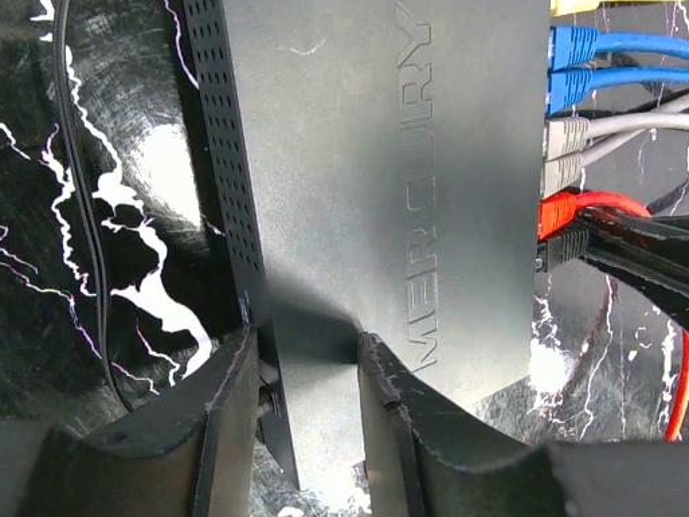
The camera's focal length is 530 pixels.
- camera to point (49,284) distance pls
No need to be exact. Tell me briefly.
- That's 12 cm.
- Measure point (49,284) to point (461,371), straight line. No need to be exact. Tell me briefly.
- 13 cm
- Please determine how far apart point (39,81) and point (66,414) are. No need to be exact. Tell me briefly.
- Straight line: 8 cm.
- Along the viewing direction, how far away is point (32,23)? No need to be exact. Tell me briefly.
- Its depth is about 11 cm.
